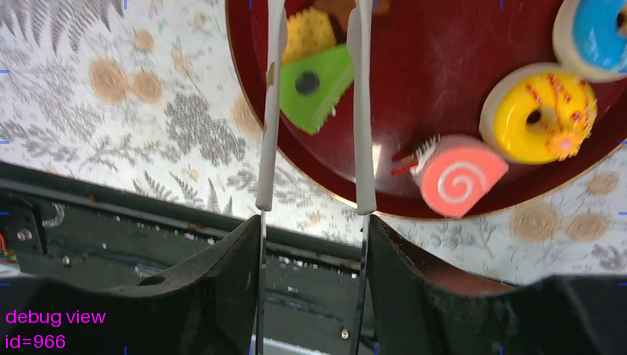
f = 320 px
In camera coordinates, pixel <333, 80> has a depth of 0.219 meters.
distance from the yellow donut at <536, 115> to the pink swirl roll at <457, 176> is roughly 0.073 meters
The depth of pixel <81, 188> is 0.359 meters.
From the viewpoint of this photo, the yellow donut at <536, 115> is 0.231 meters away.
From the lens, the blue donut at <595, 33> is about 0.190 meters away.
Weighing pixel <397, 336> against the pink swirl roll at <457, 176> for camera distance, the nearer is pixel <397, 336>.
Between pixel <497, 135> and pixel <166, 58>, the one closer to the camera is pixel <497, 135>.
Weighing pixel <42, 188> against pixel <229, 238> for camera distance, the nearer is pixel <229, 238>.
